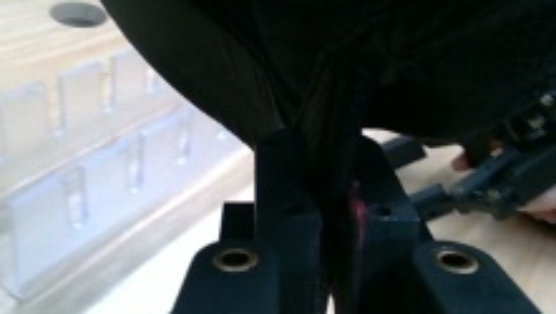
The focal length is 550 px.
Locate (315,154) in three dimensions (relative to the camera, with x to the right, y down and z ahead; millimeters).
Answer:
(6, 0, 88)

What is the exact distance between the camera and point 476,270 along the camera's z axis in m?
0.073

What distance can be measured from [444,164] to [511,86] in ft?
1.422

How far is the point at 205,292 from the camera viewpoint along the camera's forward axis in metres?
0.067

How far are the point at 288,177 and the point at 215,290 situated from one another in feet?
0.095

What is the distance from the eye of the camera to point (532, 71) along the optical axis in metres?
0.079

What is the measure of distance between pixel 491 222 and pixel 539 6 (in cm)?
42.5

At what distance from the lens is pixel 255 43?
0.333 feet

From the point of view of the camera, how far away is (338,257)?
0.294 feet

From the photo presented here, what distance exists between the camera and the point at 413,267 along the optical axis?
0.246ft

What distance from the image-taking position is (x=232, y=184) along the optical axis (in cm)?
45.9

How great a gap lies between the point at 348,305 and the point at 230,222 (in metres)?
0.024

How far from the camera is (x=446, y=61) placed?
0.077 m

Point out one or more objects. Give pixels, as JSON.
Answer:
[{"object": "slotted rack", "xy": [66, 169]}]

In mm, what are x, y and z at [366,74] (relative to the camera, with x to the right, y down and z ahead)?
(13, -12, 79)
